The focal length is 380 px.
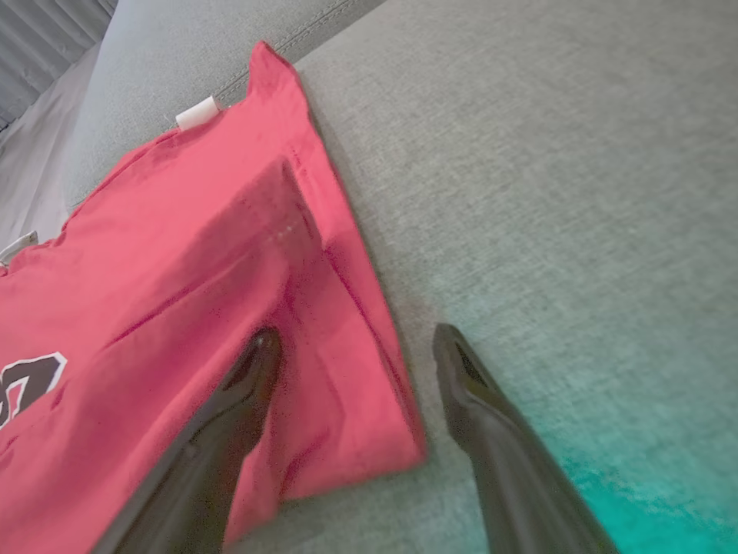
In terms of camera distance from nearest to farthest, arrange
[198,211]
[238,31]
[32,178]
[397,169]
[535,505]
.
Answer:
[535,505], [397,169], [198,211], [238,31], [32,178]

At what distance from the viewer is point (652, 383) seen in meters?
0.076

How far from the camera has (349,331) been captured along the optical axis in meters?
0.103

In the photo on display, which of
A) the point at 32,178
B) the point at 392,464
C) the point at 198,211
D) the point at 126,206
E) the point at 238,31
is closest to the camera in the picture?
the point at 392,464

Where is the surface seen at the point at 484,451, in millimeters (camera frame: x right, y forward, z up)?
(22, 70, -33)

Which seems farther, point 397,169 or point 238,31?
point 238,31

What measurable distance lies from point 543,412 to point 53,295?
237 millimetres

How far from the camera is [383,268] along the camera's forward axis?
0.116 metres

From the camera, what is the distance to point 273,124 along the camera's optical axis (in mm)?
187

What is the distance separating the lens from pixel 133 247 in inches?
7.22

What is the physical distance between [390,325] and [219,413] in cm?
4.8

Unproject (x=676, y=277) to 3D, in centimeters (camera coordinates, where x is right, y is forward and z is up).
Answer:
(6.7, 8.5, 0.0)

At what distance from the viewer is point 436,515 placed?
0.254 feet

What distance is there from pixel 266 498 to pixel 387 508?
0.031 metres

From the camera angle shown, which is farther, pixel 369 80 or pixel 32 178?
pixel 32 178

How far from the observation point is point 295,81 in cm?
19.6

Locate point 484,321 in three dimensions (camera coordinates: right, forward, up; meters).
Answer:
(0.029, 0.096, -0.011)

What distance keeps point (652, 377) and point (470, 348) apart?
36 mm

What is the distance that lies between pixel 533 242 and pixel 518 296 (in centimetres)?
1.6

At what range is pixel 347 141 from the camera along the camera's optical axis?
6.24 inches

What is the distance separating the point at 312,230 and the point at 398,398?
0.053m

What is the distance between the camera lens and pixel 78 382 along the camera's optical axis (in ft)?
0.328

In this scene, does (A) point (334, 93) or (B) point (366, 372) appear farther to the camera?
(A) point (334, 93)
